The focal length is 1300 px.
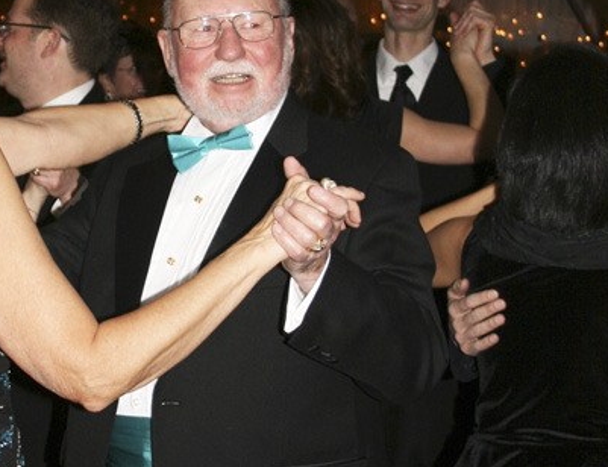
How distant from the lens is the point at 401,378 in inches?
92.0

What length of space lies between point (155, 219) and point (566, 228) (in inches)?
32.0

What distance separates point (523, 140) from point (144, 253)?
2.57ft

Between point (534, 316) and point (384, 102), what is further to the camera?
point (384, 102)

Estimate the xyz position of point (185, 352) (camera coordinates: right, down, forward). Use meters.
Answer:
(-0.19, 0.19, 2.07)

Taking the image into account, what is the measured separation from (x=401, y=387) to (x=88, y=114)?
3.04 feet

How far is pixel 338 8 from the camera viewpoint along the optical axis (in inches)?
148

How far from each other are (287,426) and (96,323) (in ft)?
1.72

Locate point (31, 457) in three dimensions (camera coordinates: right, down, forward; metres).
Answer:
(-0.83, 0.68, 3.94)

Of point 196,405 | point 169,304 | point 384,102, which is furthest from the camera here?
point 384,102

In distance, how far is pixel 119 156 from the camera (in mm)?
2832

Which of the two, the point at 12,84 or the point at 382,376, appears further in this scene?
the point at 12,84

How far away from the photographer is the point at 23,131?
2620 millimetres

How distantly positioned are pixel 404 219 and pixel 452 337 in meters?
0.36

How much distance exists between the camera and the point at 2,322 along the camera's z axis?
6.37 ft

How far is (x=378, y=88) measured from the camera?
4.64 meters

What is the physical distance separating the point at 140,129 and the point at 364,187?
61 centimetres

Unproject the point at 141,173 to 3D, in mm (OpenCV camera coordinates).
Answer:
(-345, -127, 2753)

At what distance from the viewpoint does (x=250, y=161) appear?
2613 mm

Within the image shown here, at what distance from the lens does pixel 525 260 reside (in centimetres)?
254

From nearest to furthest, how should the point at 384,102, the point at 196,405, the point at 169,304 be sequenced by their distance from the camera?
the point at 169,304 < the point at 196,405 < the point at 384,102

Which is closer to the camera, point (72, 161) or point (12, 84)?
point (72, 161)

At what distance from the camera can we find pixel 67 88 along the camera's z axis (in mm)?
4039
